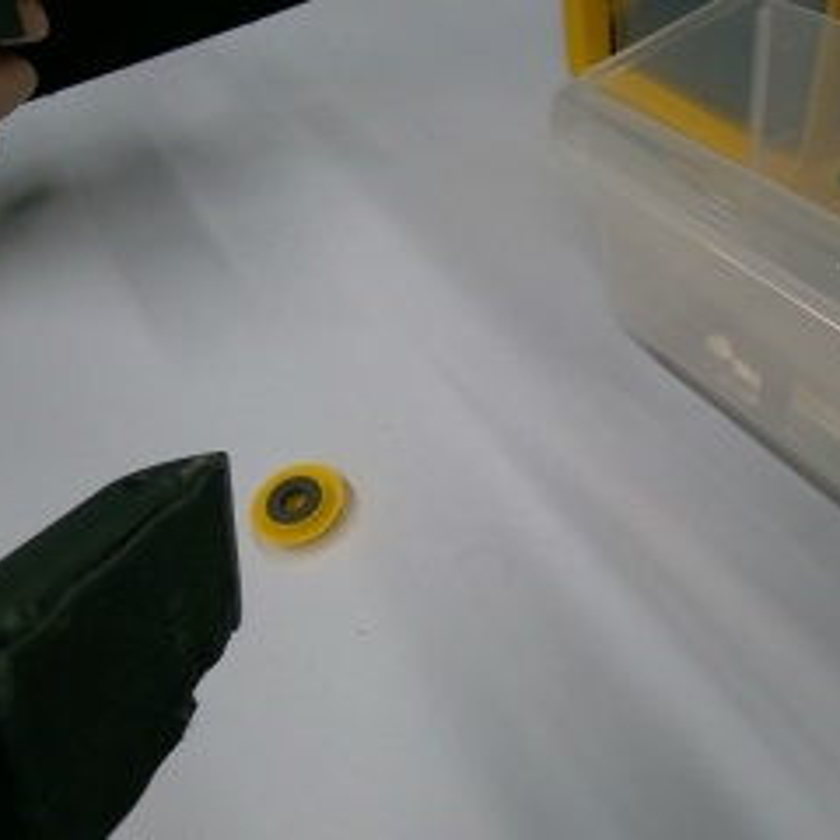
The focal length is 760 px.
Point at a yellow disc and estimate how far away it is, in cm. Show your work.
Location: (302, 495)
Edge pixels: (253, 504), (344, 504)
Apparent size = 344 - 253 = 91 px
True size ≈ 3.0 cm
Depth = focal length × true size / apparent size = 760 × 3.0 / 91 = 25.1 cm
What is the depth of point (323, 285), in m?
0.311
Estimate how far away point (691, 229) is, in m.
0.173
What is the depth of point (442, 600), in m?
0.218
